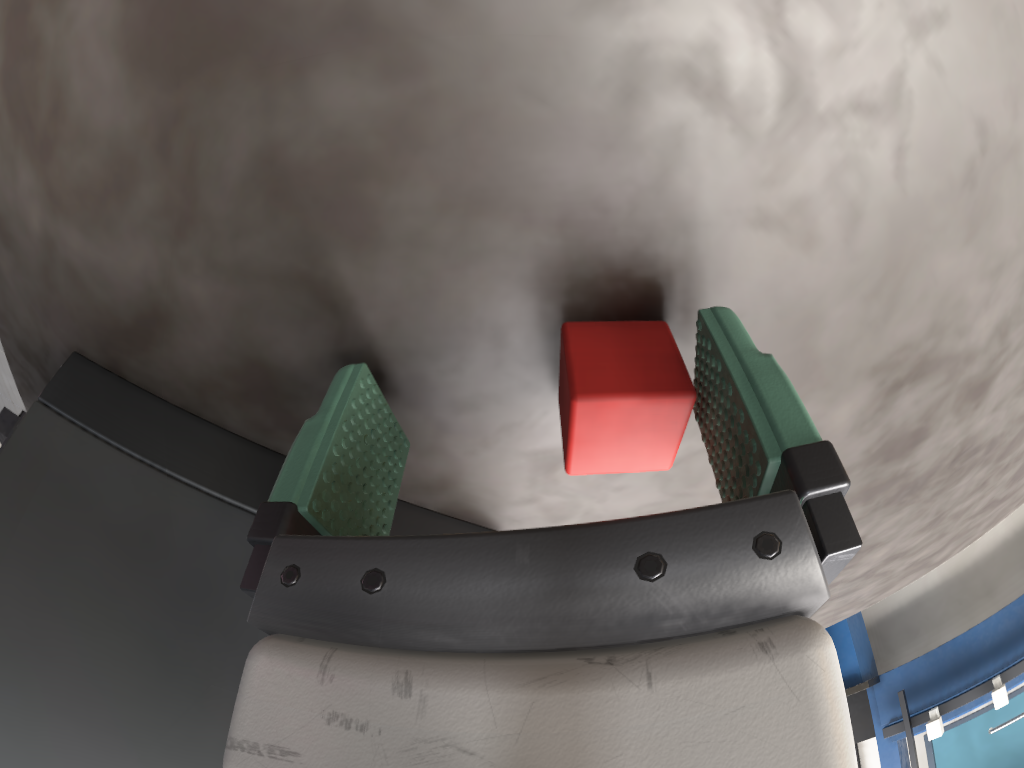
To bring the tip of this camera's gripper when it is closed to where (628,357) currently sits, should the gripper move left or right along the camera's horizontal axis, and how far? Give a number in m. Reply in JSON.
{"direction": "right", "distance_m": 0.025}

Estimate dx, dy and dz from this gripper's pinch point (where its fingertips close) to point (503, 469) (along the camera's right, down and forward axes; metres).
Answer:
(-0.011, 0.036, 0.055)

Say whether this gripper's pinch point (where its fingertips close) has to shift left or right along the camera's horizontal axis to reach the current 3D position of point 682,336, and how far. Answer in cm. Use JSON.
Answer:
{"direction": "right", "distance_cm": 4.8}

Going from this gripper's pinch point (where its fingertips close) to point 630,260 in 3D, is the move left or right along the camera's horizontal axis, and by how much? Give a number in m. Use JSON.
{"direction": "right", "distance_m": 0.026}

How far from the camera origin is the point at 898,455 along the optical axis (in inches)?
7.47

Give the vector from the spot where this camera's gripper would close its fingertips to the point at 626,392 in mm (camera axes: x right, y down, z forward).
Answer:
(22, 2, -22)

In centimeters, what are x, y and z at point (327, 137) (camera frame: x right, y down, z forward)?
(-4.7, -6.2, 9.4)

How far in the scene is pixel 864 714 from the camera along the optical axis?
1489mm

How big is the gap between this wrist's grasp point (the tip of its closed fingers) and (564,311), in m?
0.024

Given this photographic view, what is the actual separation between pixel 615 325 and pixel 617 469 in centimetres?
4.3

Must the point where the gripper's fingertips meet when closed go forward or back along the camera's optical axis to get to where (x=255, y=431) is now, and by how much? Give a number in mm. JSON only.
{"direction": "forward", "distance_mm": 41}

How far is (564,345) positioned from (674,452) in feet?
0.149

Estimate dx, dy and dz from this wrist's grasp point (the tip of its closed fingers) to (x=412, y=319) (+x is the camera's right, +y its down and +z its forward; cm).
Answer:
(-3.8, -2.0, 0.2)

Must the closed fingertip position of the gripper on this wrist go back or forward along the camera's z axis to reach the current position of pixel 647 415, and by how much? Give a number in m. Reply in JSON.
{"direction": "back", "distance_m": 0.018}

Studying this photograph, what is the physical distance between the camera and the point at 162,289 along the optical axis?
12.2cm

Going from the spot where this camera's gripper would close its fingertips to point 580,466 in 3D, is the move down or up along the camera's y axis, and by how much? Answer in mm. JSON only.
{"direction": "down", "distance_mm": 24}

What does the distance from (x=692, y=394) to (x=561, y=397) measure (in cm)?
4.3

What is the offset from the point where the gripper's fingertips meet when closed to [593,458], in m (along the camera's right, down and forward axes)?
(0.016, 0.021, -0.006)

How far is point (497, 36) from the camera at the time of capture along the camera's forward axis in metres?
0.079

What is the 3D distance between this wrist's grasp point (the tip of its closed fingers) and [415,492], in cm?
10.0
